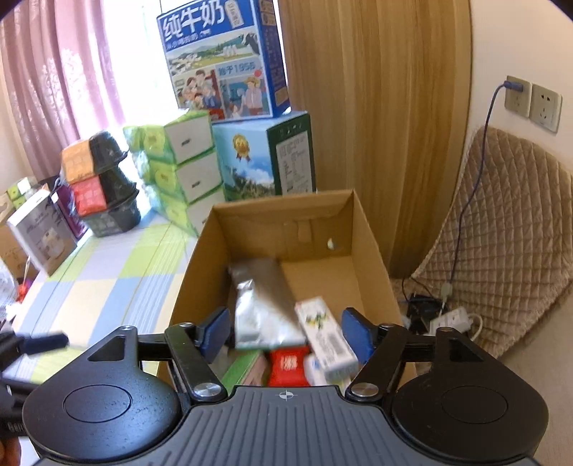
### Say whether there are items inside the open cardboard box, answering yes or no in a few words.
Yes, there are.

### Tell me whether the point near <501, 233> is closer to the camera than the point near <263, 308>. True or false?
false

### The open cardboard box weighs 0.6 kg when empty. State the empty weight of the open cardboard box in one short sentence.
The open cardboard box weighs 0.6 kg when empty.

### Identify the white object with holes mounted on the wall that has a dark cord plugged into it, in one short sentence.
It is an electrical outlet.

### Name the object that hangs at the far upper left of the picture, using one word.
Curtain

